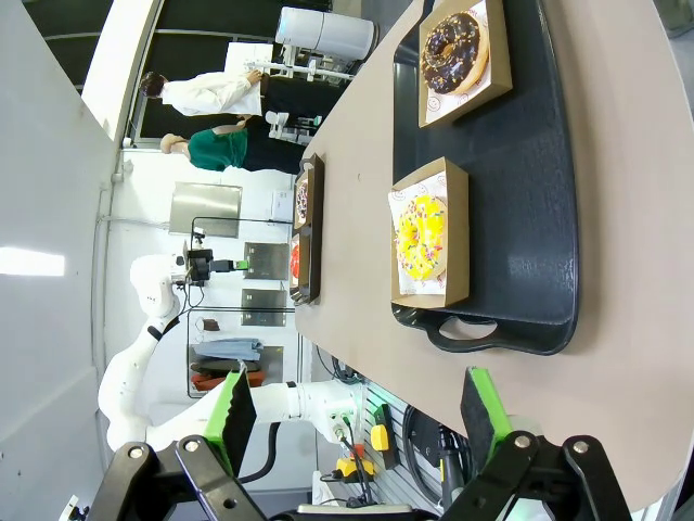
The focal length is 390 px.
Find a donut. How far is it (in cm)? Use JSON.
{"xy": [420, 239], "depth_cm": 40.2}
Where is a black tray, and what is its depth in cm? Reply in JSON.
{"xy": [512, 145], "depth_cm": 31.6}
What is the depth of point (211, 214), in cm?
428.5
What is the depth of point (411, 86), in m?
0.49
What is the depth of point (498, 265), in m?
0.33
